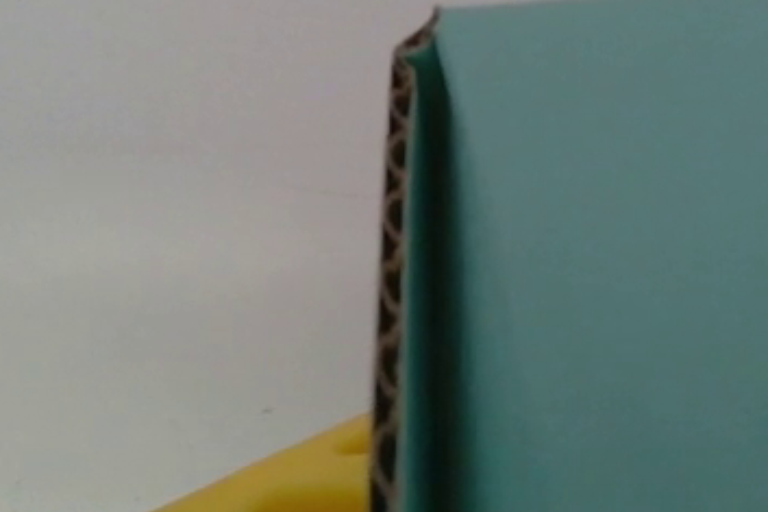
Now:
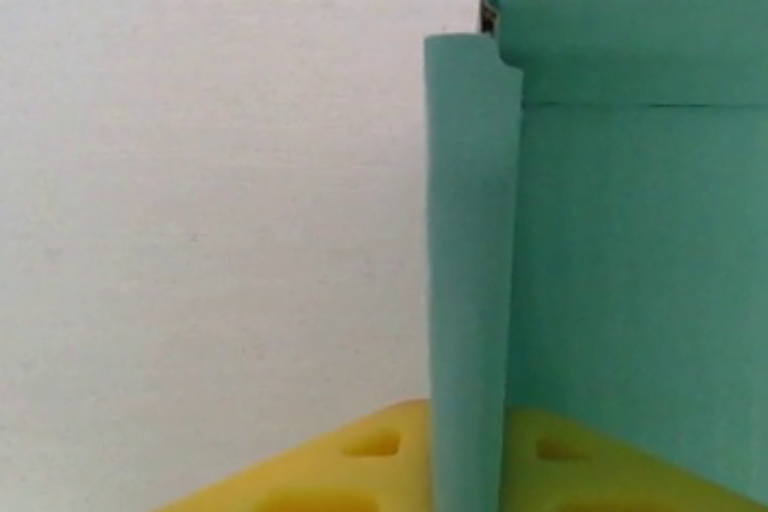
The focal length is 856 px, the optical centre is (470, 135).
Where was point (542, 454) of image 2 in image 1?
on the gripper
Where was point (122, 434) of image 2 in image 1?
out of view
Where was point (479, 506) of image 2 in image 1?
on the gripper
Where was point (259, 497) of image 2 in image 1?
on the gripper
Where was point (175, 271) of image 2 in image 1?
out of view
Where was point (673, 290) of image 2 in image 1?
out of view
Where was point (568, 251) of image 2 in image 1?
out of view
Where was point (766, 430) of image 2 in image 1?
out of view
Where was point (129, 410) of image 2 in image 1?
out of view
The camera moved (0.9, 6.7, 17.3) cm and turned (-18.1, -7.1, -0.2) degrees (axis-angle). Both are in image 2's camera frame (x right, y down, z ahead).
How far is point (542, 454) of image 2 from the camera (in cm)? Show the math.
Same point in image 1: it moves with the camera, so can't triangulate
Depth ≈ 8.1 cm
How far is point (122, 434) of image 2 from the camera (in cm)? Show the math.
Same point in image 1: out of view, so can't triangulate
Depth ≈ 10.9 cm
